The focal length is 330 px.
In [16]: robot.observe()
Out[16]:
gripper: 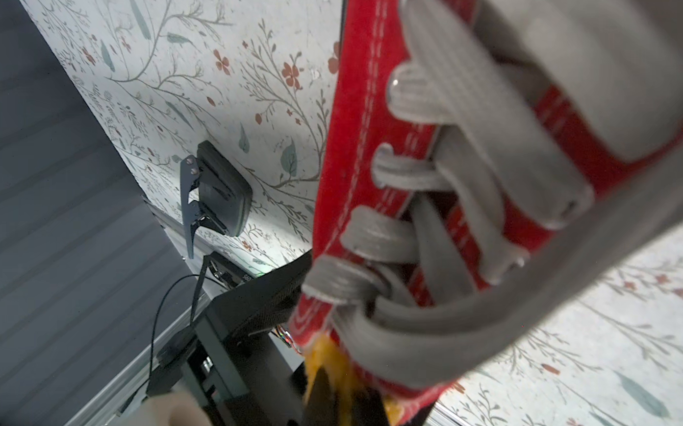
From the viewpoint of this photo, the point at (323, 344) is 0.093 meters away.
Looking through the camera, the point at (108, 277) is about 0.594 meters away.
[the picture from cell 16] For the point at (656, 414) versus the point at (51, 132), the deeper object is the point at (51, 132).
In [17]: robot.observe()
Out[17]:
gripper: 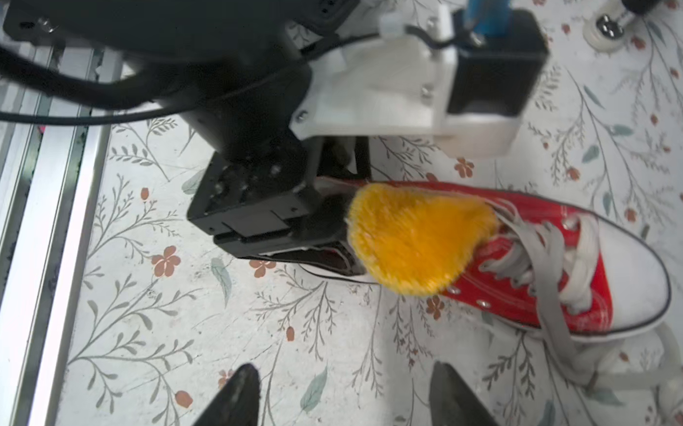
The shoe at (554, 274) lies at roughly 0.182 meters from the camera.
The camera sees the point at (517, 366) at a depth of 0.226 meters.
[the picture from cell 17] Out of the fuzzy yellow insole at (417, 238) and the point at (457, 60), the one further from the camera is the fuzzy yellow insole at (417, 238).
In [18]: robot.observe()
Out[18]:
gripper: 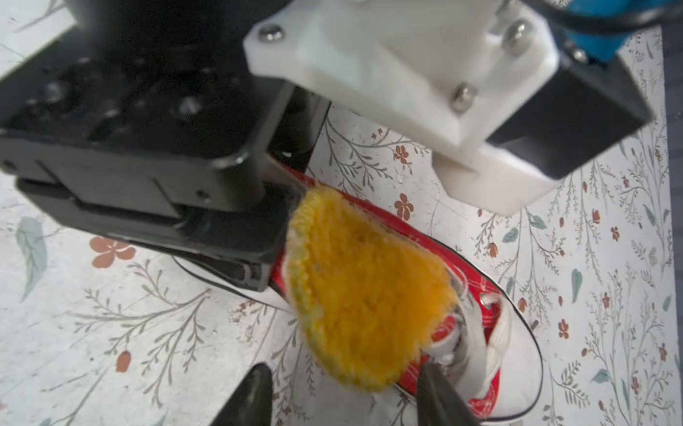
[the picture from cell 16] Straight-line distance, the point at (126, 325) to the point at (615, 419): 0.742 meters.
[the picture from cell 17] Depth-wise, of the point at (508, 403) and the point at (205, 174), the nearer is the point at (205, 174).
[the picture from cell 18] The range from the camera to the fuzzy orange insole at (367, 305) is 0.089 meters.
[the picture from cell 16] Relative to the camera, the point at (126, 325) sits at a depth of 0.654 meters.
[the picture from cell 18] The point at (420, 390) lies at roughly 0.095 meters from the camera.
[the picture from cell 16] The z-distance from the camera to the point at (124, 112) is 0.363 meters.
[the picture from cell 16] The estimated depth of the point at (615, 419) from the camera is 0.163 meters.
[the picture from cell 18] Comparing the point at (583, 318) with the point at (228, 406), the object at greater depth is the point at (583, 318).
